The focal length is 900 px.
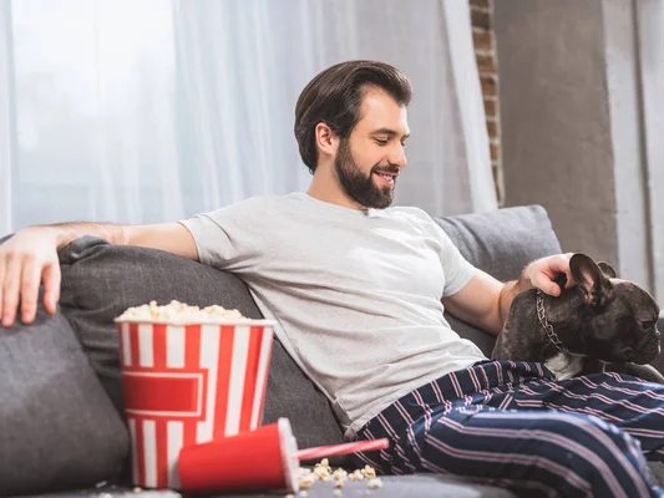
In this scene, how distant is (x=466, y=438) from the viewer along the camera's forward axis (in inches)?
63.6

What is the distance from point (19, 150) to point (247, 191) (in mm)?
797

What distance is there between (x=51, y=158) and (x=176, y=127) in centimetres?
44

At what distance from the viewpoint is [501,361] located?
6.50 ft

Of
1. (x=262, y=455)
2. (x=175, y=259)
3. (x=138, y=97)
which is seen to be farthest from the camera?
(x=138, y=97)

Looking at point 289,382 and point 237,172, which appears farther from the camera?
point 237,172

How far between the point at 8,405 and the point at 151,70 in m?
1.63

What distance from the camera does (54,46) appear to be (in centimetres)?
264

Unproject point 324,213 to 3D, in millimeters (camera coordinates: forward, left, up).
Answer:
(2129, 18, 84)

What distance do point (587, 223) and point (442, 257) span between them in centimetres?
170

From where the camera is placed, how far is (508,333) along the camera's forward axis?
7.33 ft

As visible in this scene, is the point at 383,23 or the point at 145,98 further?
the point at 383,23

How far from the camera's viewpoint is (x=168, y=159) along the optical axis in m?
2.85

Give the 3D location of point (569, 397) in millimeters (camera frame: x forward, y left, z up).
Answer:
(1942, -516, -323)

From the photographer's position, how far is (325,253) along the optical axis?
79.7 inches

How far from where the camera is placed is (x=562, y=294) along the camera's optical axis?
2.25 meters

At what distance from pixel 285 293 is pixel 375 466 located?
1.44 ft

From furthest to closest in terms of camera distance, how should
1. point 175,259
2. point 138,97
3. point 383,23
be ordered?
point 383,23
point 138,97
point 175,259

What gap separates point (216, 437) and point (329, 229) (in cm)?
74

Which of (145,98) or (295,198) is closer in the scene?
(295,198)

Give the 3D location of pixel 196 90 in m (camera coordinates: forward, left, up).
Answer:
(2.95, 0.45, 0.52)

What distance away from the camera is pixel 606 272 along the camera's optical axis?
2423 mm

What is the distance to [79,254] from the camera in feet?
5.89
